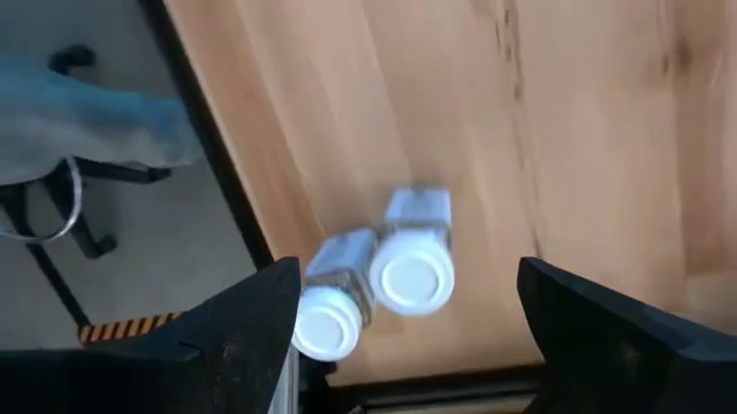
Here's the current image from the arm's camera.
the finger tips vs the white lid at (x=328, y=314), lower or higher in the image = higher
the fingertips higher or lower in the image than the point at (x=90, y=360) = higher
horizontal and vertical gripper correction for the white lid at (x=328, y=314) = 37 mm to the left, then 76 mm down
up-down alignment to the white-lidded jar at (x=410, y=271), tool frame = 43 mm down
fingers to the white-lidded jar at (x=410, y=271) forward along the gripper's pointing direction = 73 mm
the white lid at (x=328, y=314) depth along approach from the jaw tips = 81 mm
